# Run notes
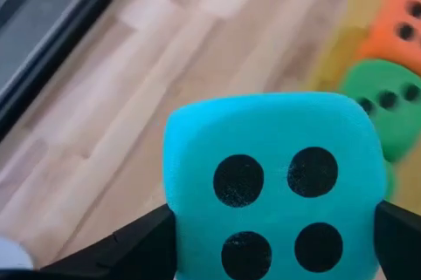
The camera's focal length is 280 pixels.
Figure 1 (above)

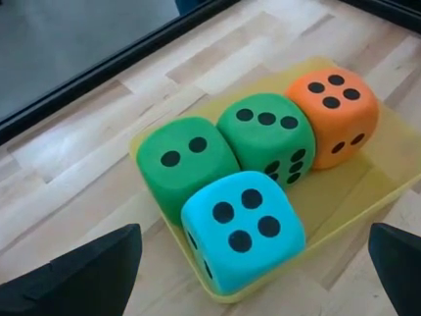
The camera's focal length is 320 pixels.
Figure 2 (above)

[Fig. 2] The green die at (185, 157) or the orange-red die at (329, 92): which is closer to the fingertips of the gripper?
green die
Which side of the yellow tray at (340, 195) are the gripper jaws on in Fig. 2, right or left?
left
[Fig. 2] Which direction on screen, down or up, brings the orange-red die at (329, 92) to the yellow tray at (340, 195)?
down
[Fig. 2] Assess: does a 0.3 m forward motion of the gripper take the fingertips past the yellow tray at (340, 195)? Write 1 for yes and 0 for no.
1
